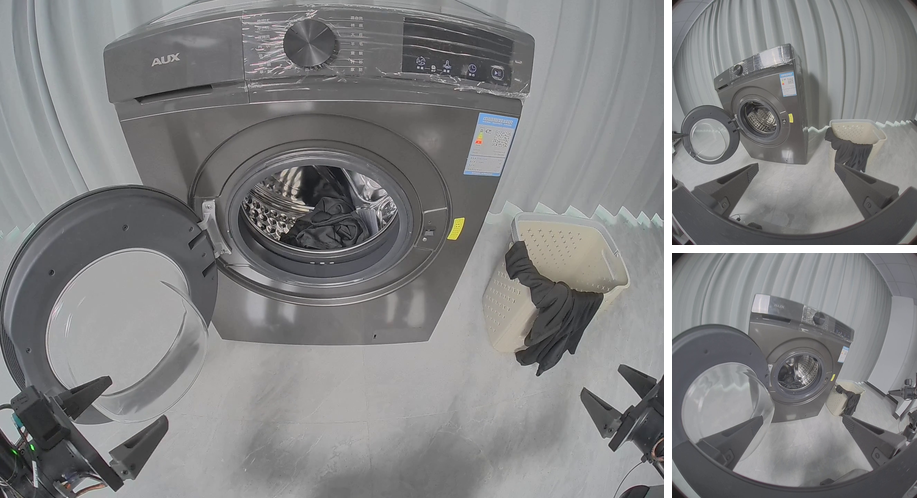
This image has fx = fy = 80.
[INFO] point (873,363) vs point (744,372) farther: Point (873,363).
[INFO] camera range to point (726,364): 7 inches.
[INFO] farther target (point (826,442), point (734,359)): Point (826,442).
[INFO] lens-to-point (791,315) distance: 12 inches.
[INFO] point (755,370) z-depth: 11 inches.
